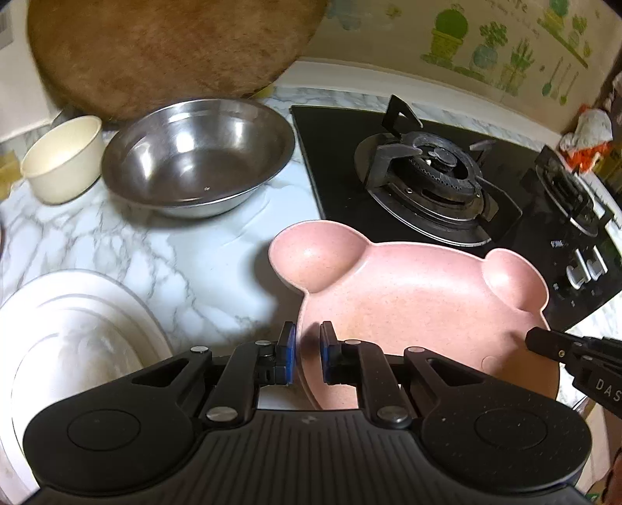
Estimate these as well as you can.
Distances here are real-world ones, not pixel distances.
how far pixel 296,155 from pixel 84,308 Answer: I get 27.6 centimetres.
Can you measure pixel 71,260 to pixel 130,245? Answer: They're about 6.7 centimetres apart.
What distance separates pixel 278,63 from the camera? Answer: Depth: 31.1 centimetres.
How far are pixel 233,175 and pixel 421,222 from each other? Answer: About 20.1 centimetres.
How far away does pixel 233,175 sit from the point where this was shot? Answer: Roughly 29.0 centimetres.
